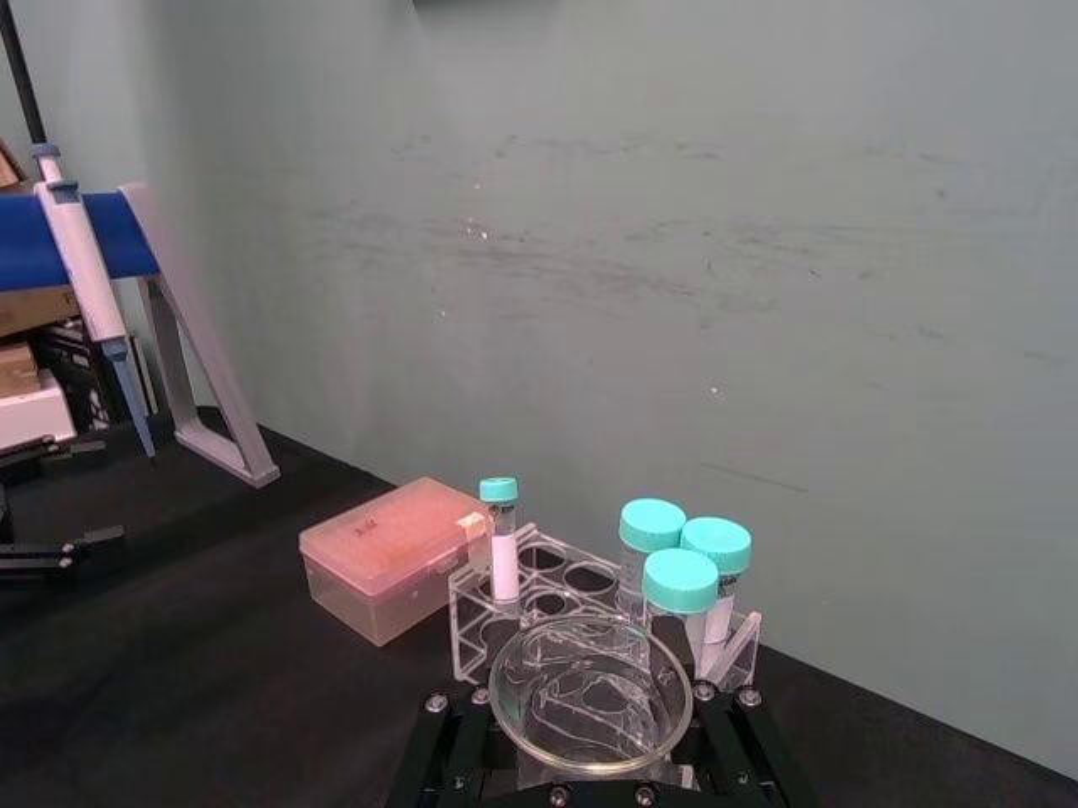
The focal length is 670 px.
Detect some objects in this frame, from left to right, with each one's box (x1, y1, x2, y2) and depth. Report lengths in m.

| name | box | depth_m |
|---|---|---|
| pink plastic box | [300, 478, 488, 646] | 0.421 |
| teal-capped tube | [616, 498, 687, 625] | 0.334 |
| teal-capped tube | [642, 547, 719, 670] | 0.289 |

